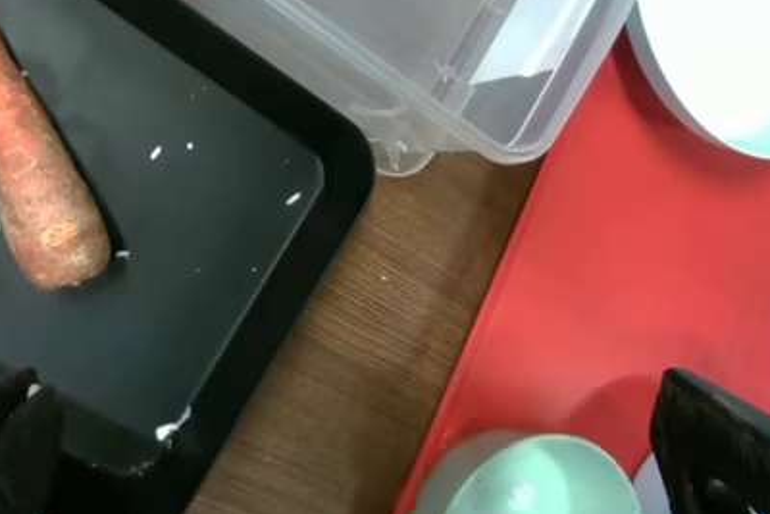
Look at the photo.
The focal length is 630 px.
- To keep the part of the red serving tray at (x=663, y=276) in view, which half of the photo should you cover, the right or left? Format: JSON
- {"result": "left"}
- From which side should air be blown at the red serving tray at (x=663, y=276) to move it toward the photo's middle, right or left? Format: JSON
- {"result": "right"}
